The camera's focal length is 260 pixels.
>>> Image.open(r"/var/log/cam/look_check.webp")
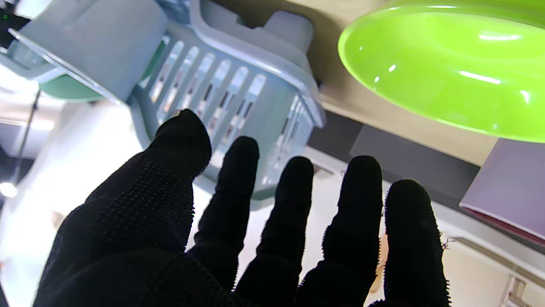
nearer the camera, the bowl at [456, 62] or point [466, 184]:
bowl at [456, 62]
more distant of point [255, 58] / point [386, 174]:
point [386, 174]
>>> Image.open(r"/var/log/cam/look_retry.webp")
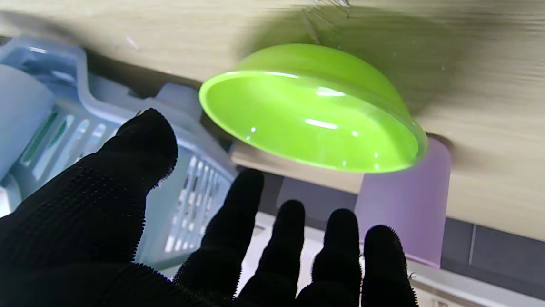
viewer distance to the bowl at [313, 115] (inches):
9.1
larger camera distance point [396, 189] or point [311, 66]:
point [396, 189]
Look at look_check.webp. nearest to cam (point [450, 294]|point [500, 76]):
point [500, 76]
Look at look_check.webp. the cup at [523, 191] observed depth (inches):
7.7
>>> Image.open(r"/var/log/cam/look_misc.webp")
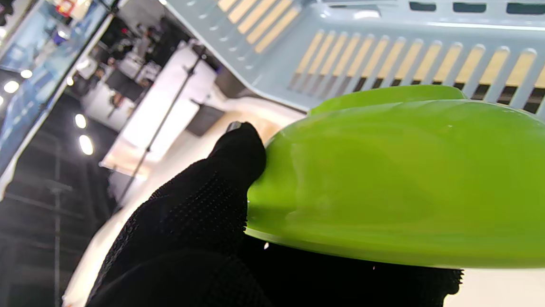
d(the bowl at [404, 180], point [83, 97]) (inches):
205.9
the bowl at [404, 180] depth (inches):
3.5
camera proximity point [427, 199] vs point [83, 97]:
point [427, 199]
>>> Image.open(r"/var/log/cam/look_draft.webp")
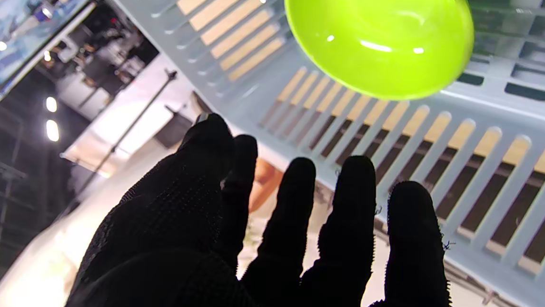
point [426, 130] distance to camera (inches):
10.5
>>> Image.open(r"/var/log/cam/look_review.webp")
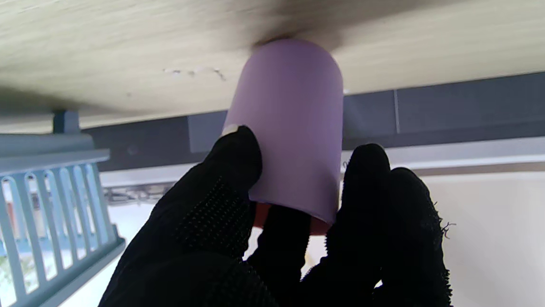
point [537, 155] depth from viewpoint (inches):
15.0
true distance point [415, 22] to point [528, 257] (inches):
16.9
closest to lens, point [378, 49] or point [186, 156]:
point [378, 49]
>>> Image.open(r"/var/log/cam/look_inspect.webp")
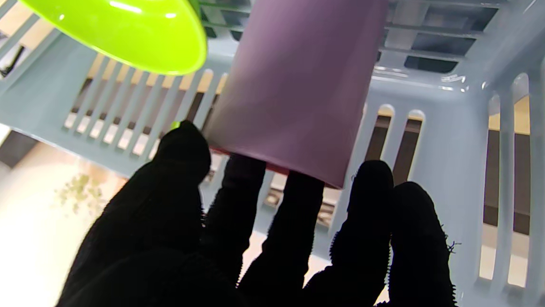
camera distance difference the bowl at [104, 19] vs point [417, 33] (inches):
1.6
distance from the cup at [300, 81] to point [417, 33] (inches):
4.2
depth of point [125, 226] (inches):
2.5
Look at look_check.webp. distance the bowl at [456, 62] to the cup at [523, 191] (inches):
4.1
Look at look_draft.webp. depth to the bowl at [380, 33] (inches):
9.8
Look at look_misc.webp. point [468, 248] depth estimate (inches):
3.1
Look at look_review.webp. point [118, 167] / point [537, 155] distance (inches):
28.5
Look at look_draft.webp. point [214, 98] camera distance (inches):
14.0
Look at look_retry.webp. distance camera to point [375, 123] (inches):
8.0
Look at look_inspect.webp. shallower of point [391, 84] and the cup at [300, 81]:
cup at [300, 81]
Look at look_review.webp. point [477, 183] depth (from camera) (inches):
15.7
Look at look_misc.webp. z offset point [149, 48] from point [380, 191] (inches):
121.4
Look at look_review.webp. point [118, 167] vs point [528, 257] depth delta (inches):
6.3
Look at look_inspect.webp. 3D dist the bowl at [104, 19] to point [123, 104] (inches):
3.4
